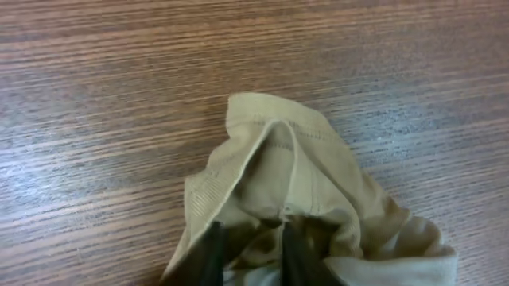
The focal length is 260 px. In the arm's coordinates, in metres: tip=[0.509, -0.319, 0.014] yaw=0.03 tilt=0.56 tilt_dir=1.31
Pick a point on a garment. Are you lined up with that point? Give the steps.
Garment: pixel (296, 170)
Going straight down, the gripper lands at: (252, 234)
Offset right in the picture ≈ 0.015 m
Offset up in the picture ≈ 0.025 m
Picture right, in the arm's axes = (cos(yaw), sin(yaw)) = (cos(0.03), sin(0.03)) = (1.000, 0.030)
Picture up, in the arm's axes = (-sin(yaw), cos(yaw)) = (-0.030, 1.000)
Move = offset right × picture right + offset up × picture up = 0.015 × (1.000, 0.030) + 0.025 × (-0.030, 1.000) = (0.014, 0.025) m
New position = tip + move = (0.509, -0.319) + (0.014, 0.025) = (0.523, -0.294) m
Distance to move = √(0.014² + 0.025²) = 0.029 m
Lined up (within 0.02 m)? 0.029 ≥ 0.02, so no
